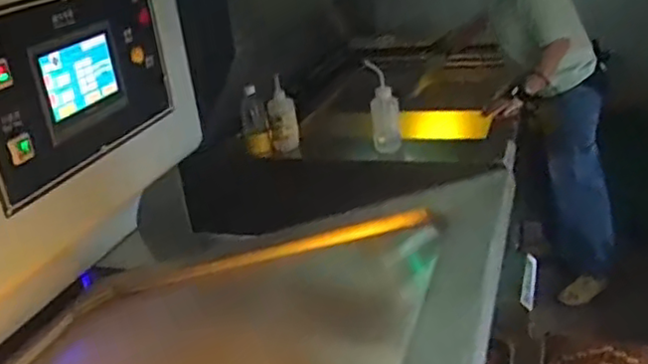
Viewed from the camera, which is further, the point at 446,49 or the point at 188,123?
the point at 446,49

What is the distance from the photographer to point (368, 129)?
1919 mm

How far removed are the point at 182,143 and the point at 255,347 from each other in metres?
0.504

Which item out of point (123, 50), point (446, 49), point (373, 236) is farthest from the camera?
point (446, 49)

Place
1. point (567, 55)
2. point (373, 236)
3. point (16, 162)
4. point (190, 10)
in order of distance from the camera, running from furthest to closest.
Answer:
point (567, 55) > point (190, 10) > point (373, 236) > point (16, 162)

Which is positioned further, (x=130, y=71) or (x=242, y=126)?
(x=242, y=126)

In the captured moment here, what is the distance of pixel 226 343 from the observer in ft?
5.046

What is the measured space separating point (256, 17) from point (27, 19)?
3.231 feet

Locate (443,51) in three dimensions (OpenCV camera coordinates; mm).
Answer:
(507, -553, 2833)

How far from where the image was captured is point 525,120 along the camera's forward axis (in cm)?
255.3

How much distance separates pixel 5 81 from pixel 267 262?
0.726 m

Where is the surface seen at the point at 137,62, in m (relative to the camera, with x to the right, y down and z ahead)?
(-0.321, -0.206, 1.155)

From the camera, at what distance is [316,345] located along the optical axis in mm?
1447

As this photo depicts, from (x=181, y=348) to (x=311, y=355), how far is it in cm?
33.1

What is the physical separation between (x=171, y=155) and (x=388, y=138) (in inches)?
28.56

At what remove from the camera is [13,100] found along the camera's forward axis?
900 millimetres

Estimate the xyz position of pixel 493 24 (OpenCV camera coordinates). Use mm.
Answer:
(633, -588, 2501)

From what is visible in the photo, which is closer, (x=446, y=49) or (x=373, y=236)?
(x=373, y=236)

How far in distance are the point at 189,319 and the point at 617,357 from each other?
3.834ft

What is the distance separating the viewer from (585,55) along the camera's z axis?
7.576 feet

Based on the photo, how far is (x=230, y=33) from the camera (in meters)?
1.885

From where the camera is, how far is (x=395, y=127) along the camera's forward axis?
1.871 metres

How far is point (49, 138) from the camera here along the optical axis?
95.6cm
